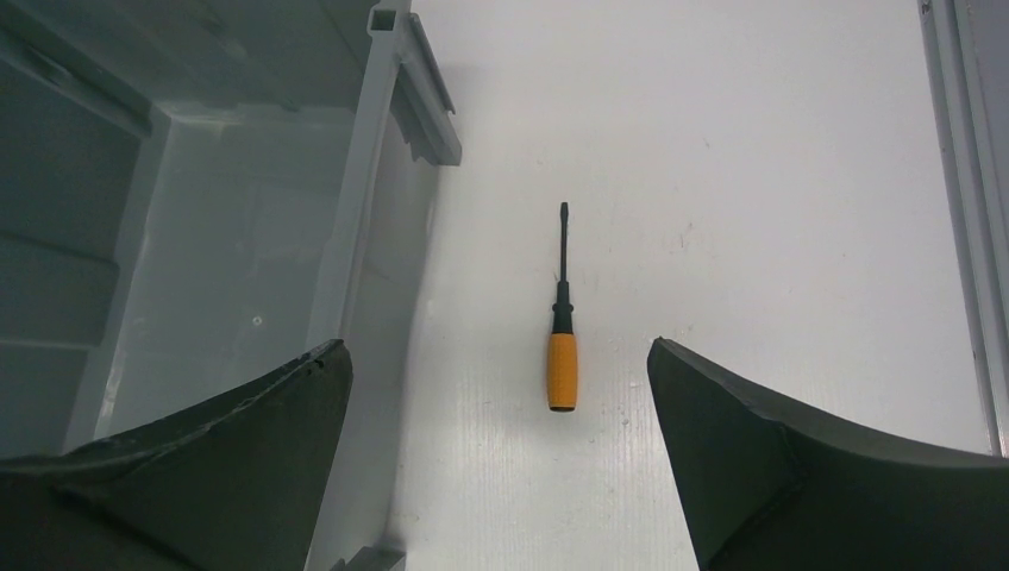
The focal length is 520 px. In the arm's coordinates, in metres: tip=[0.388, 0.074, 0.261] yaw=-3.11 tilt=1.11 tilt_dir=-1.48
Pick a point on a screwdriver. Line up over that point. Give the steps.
Screwdriver: pixel (562, 351)
Going straight down, the gripper lands at: (540, 384)
Gap right in the image ≈ 0.017 m
Gap up in the image ≈ 0.023 m
Image right, in the arm's axes = (cos(yaw), sin(yaw)) = (cos(-3.11), sin(-3.11)) = (-1.000, -0.032)
Image up, in the arm's axes = (-sin(yaw), cos(yaw)) = (0.032, -1.000)
Move = gap right × image right + gap up × image up = 0.017 × (-1.000, -0.032) + 0.023 × (0.032, -1.000) = (-0.016, -0.024) m
Goal = tip + move = (0.388, 0.074) + (-0.016, -0.024) = (0.372, 0.050) m
Length of the move = √((-0.016)² + (-0.024)²) = 0.029 m
Lined up before the move (within 0.02 m)? 0.029 ≥ 0.02, so no
